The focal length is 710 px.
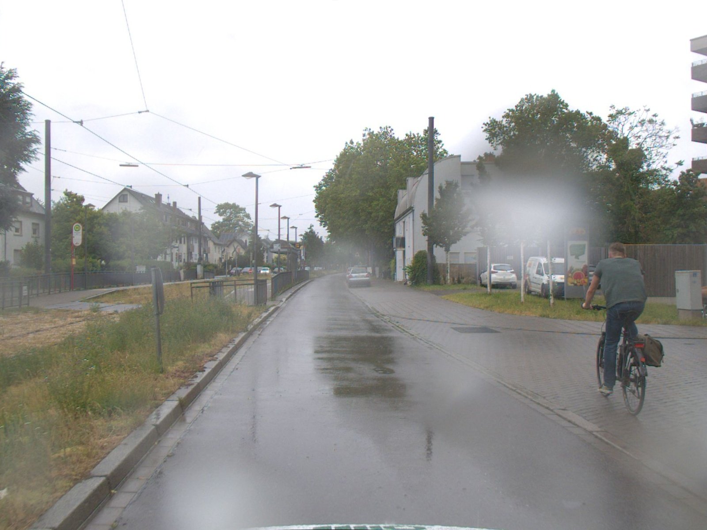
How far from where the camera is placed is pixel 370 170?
75389 mm

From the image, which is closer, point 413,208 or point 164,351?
point 164,351

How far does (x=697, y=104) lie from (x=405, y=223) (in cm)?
3077

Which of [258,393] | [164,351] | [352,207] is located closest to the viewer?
[258,393]

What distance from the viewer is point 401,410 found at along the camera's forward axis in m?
7.49

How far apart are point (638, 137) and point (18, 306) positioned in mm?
40583

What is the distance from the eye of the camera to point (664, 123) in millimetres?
48991

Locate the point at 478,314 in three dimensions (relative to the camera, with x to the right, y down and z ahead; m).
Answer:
(3.71, 1.41, 21.36)

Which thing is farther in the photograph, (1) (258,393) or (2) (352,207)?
(2) (352,207)

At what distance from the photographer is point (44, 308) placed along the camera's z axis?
1020 inches

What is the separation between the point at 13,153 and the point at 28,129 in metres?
1.94

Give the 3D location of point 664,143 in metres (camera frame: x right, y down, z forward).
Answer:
(21.50, -8.00, 50.02)

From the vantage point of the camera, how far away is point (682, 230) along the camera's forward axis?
45.1 meters

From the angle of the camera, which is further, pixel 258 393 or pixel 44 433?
pixel 258 393

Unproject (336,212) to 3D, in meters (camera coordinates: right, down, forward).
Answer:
(-1.94, -5.51, 78.88)

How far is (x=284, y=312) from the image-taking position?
2324 centimetres

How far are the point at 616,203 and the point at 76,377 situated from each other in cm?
4813

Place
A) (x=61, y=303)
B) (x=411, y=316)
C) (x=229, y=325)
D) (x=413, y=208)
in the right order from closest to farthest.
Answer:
1. (x=229, y=325)
2. (x=411, y=316)
3. (x=61, y=303)
4. (x=413, y=208)

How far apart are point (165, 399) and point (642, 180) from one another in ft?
159

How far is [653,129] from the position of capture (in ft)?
163

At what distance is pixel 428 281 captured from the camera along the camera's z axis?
49125 mm

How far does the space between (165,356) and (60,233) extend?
2890 inches

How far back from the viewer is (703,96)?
225 feet
